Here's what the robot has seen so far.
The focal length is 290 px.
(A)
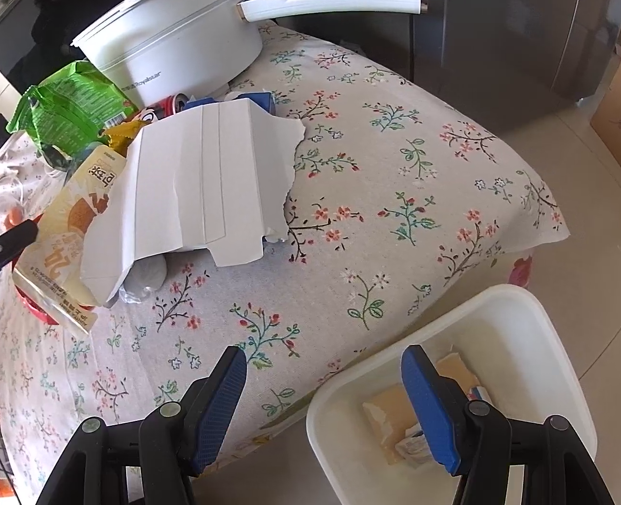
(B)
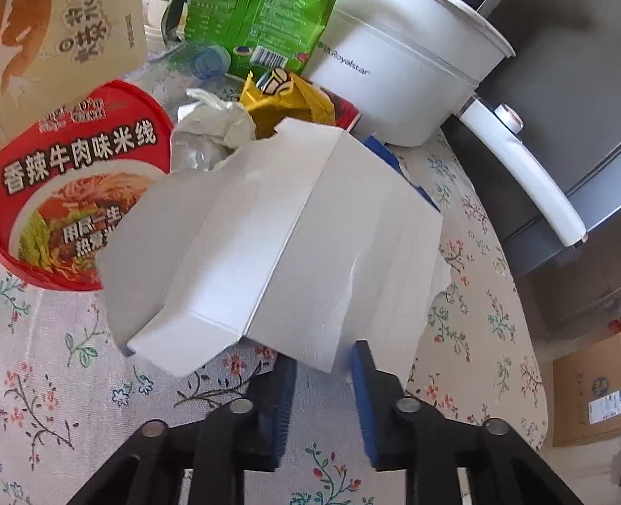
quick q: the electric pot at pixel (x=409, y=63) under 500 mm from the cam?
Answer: Yes.
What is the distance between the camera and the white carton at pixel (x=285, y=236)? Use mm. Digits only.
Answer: 113
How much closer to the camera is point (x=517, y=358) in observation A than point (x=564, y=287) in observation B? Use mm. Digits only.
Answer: 189
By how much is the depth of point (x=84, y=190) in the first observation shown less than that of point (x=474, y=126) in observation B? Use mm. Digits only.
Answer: 62
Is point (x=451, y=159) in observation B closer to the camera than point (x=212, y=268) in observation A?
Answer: No.
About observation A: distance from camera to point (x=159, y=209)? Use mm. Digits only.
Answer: 180
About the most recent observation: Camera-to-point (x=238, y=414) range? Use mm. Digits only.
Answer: 70
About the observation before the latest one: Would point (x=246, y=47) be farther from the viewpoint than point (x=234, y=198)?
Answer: Yes.
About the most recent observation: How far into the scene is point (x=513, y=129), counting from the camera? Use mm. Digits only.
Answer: 232
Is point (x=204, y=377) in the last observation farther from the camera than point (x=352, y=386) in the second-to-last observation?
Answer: No.
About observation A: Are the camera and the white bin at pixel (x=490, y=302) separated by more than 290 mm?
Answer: No.
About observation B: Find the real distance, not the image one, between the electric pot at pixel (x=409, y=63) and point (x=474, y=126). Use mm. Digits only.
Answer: 106
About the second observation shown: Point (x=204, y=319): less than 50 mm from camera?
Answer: No.
